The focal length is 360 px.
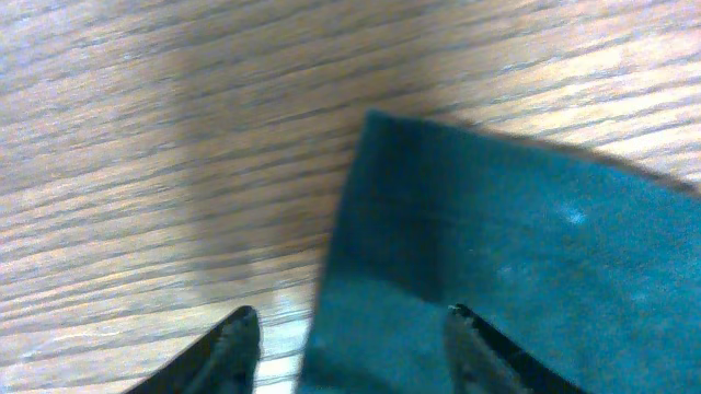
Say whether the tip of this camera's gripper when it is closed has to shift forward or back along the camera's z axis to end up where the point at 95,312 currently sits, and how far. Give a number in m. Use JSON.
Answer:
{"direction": "forward", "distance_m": 0.018}

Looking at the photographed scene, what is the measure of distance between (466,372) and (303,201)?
59 mm

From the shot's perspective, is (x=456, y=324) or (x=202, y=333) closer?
(x=456, y=324)

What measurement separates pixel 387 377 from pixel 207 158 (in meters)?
0.087

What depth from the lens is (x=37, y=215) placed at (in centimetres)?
10.7

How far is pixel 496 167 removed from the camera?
0.096m

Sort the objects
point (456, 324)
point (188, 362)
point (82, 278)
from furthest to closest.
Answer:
1. point (82, 278)
2. point (456, 324)
3. point (188, 362)

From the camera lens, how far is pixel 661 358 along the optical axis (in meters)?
0.108

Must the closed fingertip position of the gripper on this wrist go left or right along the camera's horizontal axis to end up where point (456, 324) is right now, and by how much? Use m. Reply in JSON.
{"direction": "right", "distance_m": 0.026}

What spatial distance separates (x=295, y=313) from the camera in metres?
0.110

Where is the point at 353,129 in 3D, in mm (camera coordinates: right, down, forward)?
(0, -18, 97)

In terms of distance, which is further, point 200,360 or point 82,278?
point 82,278

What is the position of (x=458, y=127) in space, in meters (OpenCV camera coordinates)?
(0.028, -0.019, 0.095)

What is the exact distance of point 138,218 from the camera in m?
0.105

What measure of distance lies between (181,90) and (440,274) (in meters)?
0.090

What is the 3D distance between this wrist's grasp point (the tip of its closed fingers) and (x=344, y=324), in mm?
16

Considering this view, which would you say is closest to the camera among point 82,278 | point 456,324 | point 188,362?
point 188,362

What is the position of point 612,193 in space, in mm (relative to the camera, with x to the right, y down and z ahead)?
(71, -1, 96)

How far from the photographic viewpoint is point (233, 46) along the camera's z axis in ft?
0.306

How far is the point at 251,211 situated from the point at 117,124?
4.5 cm

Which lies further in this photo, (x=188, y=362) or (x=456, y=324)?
(x=456, y=324)

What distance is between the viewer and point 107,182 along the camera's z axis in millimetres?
103

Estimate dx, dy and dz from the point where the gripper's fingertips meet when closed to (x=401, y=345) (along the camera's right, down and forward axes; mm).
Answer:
(16, 13, 16)

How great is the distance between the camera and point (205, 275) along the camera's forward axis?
10.8 cm

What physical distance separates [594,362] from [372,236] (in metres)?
0.080

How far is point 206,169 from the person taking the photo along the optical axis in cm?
10.1

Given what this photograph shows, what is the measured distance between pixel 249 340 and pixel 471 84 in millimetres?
86
